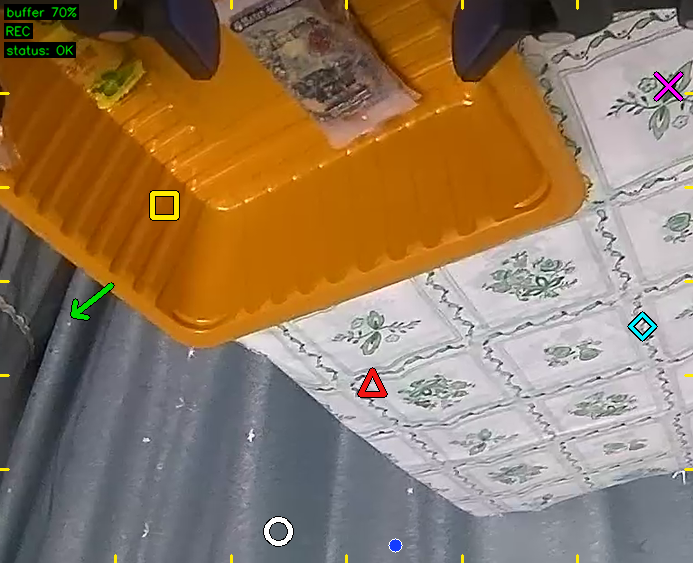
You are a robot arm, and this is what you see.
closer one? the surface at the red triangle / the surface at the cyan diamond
the surface at the cyan diamond

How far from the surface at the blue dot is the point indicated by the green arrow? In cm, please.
about 84.3 cm

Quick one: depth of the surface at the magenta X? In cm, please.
about 27.2 cm

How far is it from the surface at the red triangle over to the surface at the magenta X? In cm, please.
about 28.4 cm

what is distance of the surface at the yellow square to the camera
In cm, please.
about 33.2 cm

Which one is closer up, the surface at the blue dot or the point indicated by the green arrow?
the surface at the blue dot

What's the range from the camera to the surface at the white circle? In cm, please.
about 84.8 cm

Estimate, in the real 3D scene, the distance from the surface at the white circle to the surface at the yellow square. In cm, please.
about 63.4 cm

